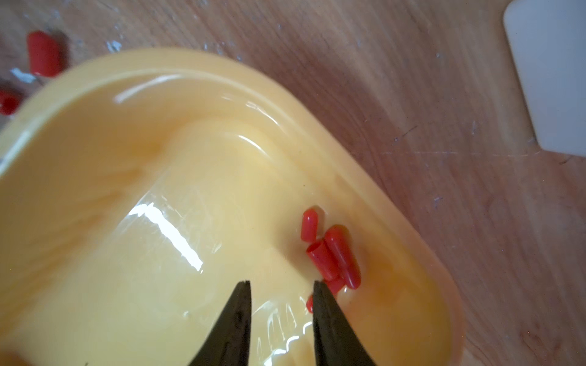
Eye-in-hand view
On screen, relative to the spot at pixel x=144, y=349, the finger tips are higher.
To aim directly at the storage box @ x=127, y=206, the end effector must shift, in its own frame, up.
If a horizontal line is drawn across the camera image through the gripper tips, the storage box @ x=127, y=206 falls above it.
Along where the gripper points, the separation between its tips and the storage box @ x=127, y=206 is 0.033 m.
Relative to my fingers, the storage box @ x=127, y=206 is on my left.
